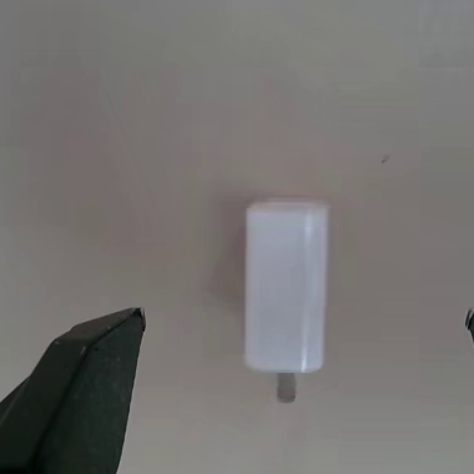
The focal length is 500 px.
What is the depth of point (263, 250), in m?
0.134
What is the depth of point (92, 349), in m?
0.076
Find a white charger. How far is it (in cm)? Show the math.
Position in the image: (286, 230)
Edge pixels: (246, 299), (325, 301)
Size in pixels = sqrt((325 - 246)^2 + (301 - 299)^2) = 79 px
Physical size: about 2.2 cm
Distance from the camera = focal length * physical size / size in pixels = 500 * 2.2 / 79 = 13.9 cm
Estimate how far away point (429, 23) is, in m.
0.143
